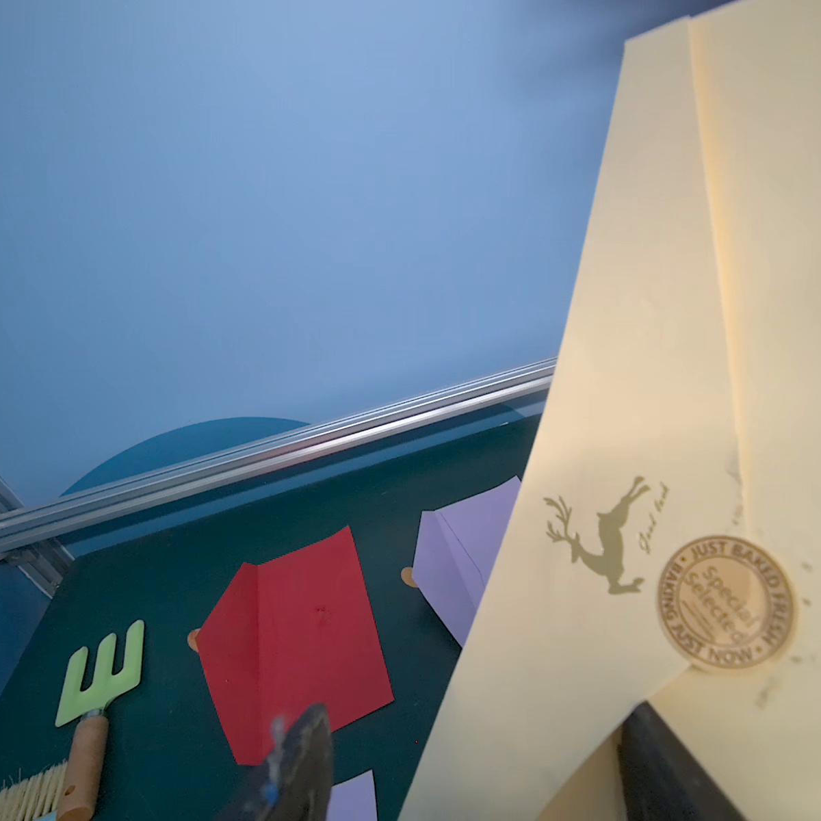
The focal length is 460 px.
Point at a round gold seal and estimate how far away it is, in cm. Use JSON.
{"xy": [724, 588], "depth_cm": 10.0}
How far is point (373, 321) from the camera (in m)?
0.55
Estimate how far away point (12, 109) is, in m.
0.38
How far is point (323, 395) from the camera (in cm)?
57.8
